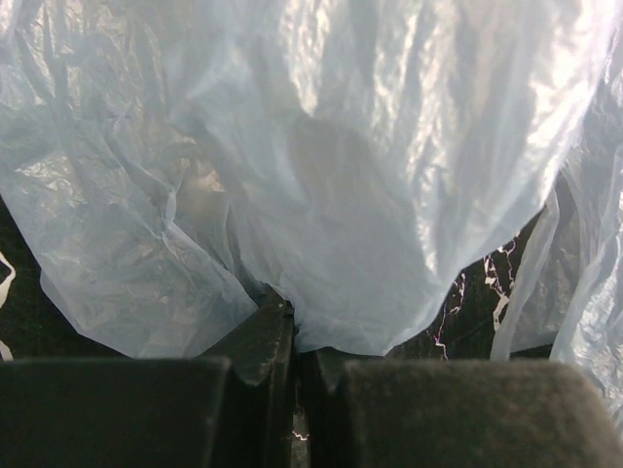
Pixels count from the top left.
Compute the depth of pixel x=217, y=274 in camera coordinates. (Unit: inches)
That's 4.9 inches.
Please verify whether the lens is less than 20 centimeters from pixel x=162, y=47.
yes
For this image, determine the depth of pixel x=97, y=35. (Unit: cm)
It's about 10.3 centimeters away.
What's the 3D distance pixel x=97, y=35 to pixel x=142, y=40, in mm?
11 millimeters
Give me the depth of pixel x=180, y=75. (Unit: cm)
I'd estimate 10.6 centimeters.
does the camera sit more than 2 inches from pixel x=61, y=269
yes
